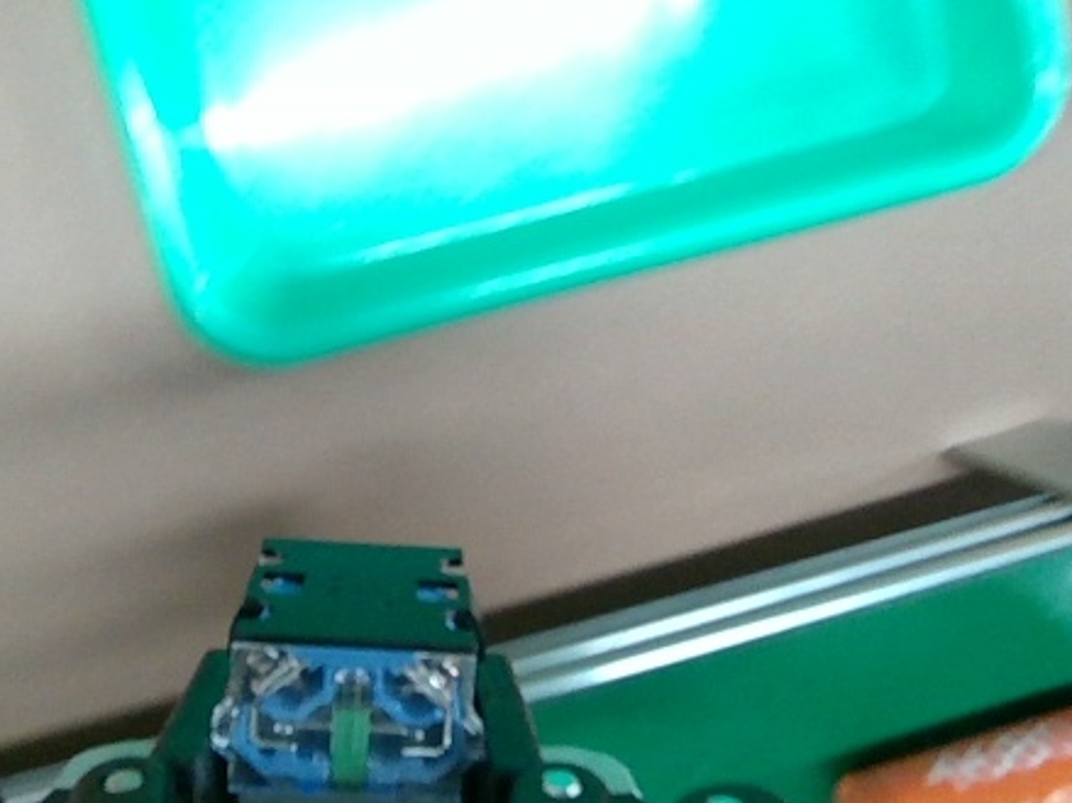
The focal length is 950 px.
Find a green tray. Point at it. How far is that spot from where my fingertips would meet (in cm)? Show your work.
Where the fingertips would meet: at (364, 711), depth ~ 16.4 cm
Green tray: at (570, 50), depth ~ 27.0 cm
Ahead = object depth - fingertip depth = 27.0 - 16.4 = 10.6 cm
Right of the fingertips ~ 5.2 cm
Down from the fingertips ~ -15.1 cm
Total distance = sqrt(ahead**2 + right**2 + down**2) = sqrt(10.6**2 + 5.2**2 + (-15.1)**2) = 19.2 cm
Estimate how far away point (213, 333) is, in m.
0.255
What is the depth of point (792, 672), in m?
0.236
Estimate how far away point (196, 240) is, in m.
0.255
